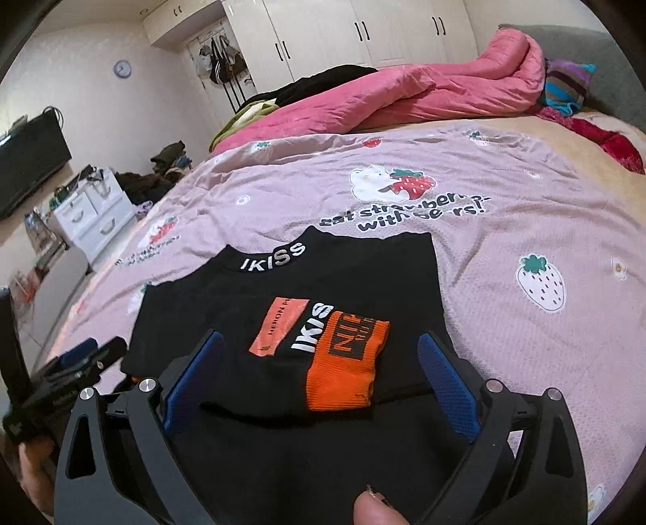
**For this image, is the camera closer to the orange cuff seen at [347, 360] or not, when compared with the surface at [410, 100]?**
yes

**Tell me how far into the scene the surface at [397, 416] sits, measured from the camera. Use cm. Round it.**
The camera is 15 cm from the surface at [397, 416].

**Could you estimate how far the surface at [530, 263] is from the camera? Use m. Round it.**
I'd estimate 0.20 m.

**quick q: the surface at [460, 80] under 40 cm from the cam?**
no

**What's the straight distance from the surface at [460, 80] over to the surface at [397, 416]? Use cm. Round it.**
It's about 110 cm.

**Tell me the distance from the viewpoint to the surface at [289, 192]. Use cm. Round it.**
That's 47 cm.

